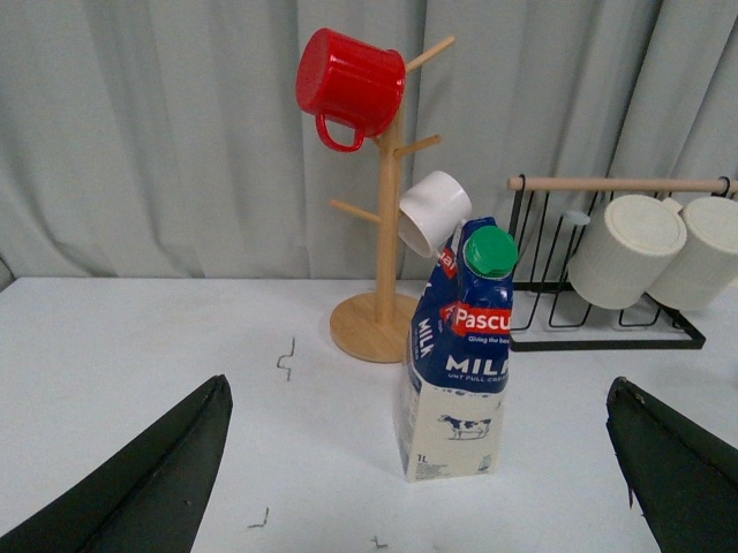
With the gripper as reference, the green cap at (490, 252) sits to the right.
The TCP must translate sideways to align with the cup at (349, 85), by 2.3cm left.
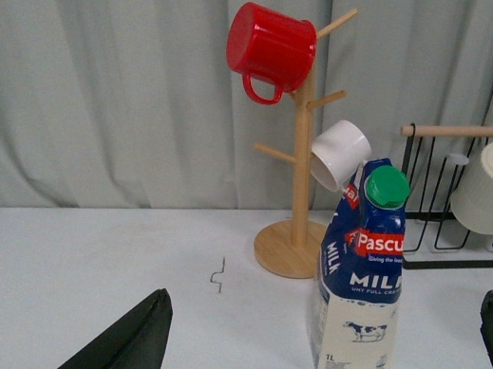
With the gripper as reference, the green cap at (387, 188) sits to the right.
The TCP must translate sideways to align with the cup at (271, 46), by 2.1cm left.
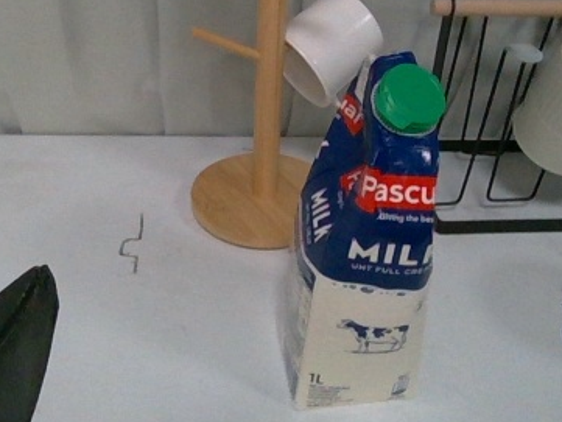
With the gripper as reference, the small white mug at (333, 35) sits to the right.
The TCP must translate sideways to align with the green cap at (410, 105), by 6.5cm right.
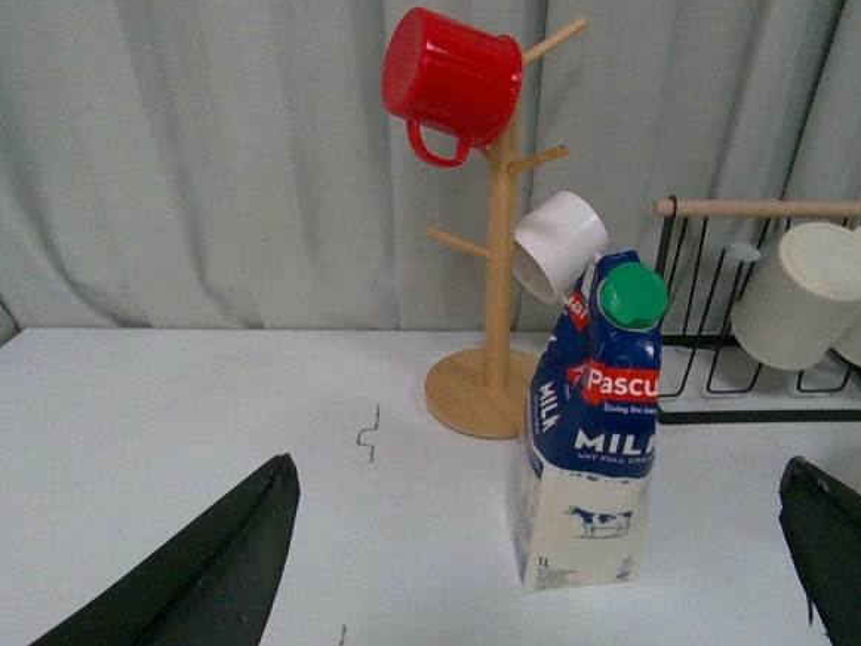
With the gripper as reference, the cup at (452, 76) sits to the left.
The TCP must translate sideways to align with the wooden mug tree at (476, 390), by 0.6cm left.
